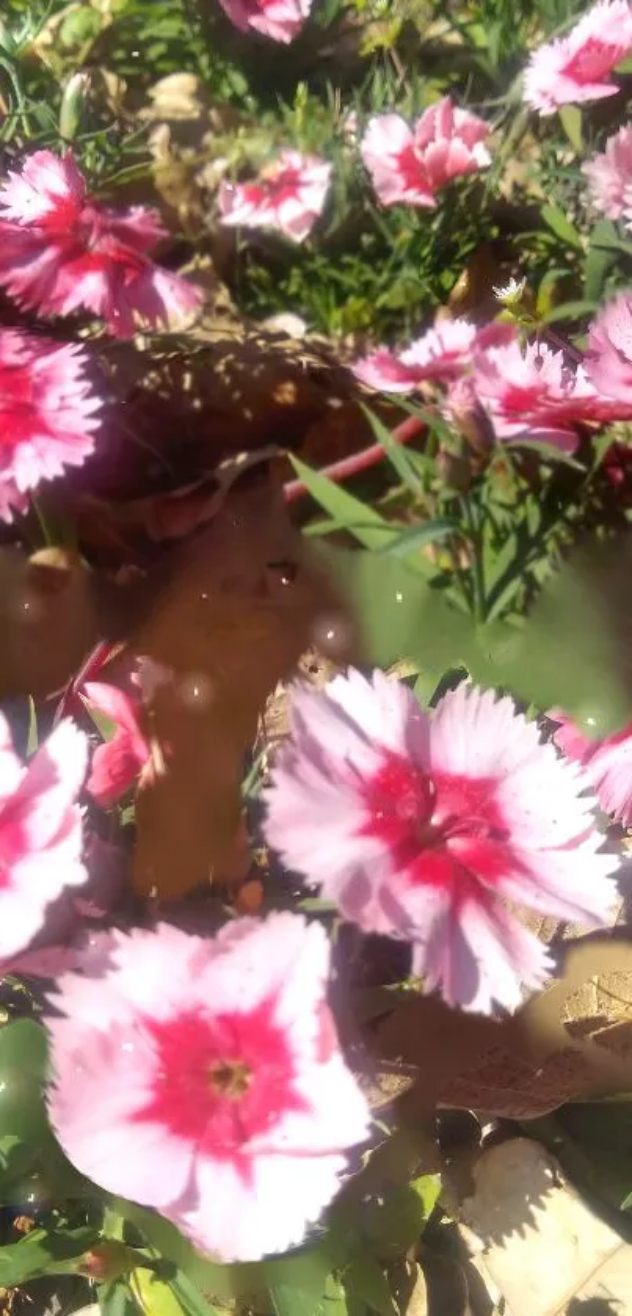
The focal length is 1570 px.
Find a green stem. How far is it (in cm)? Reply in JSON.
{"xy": [475, 560], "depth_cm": 19.7}
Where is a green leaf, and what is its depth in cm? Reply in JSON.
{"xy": [352, 513], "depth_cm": 19.8}
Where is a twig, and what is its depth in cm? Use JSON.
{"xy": [358, 458], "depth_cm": 21.5}
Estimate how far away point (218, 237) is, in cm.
25.2
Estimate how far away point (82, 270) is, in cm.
18.7
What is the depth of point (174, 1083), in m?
0.127
